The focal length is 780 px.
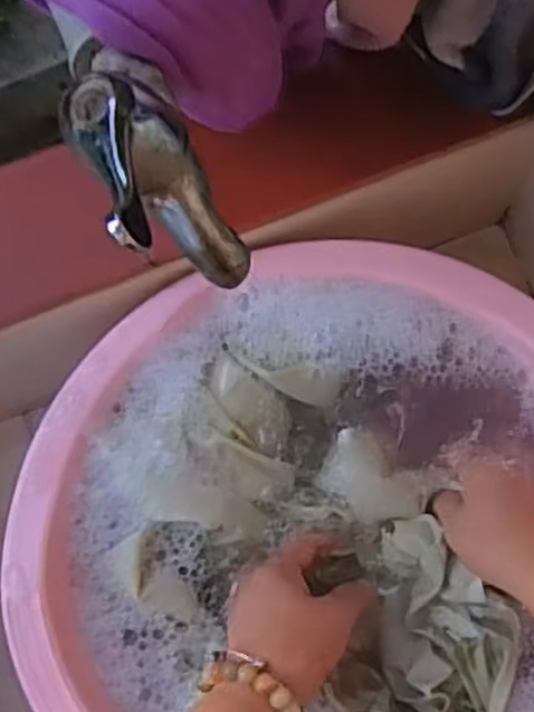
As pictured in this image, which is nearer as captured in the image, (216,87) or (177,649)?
(216,87)

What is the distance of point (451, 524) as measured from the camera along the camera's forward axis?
43.4 cm

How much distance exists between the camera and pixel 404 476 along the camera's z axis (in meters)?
0.464

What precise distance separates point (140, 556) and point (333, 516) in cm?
11.2

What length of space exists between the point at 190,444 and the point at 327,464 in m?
0.081

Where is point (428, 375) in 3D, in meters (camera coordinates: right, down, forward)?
(0.098, 0.013, 0.461)

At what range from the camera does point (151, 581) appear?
1.493 ft

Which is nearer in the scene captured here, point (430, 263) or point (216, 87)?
point (216, 87)

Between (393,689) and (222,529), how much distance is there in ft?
0.446

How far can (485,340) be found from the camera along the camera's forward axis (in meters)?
0.459

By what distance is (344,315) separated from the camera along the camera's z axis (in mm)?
461

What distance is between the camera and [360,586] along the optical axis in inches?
17.66

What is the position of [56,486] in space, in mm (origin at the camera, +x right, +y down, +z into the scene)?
(-114, 76, 456)

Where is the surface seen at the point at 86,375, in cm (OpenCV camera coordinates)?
(-9.8, 1.4, 46.7)

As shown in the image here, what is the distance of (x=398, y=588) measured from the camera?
0.456m

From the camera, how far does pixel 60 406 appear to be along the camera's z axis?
1.521 ft

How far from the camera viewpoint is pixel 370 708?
0.416 metres

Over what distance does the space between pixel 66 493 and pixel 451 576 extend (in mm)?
224

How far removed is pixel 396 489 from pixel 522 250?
238 mm

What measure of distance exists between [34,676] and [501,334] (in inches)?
12.66
